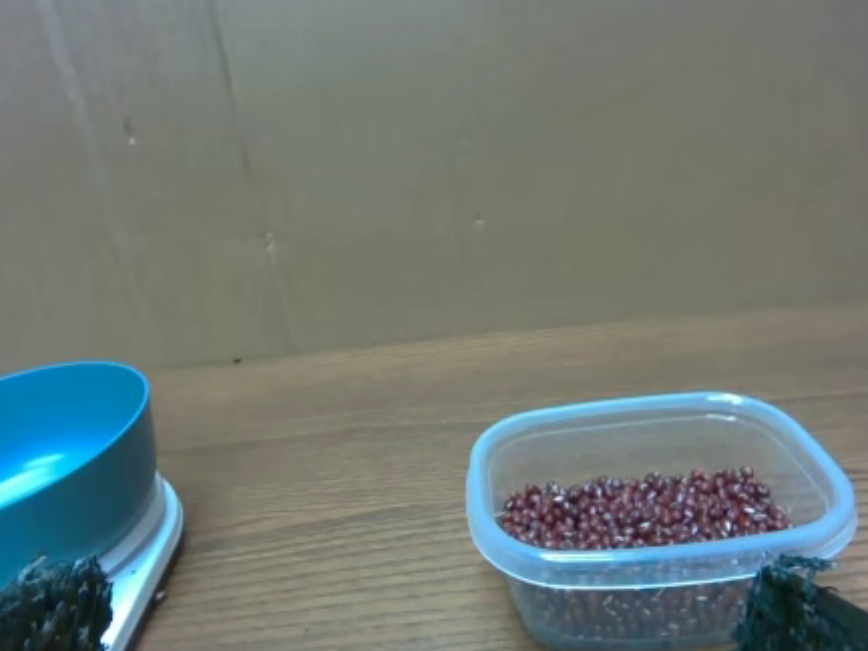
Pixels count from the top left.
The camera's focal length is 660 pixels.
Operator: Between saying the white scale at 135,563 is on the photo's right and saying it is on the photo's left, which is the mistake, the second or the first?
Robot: the first
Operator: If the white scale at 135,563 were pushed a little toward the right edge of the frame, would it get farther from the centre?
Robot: no
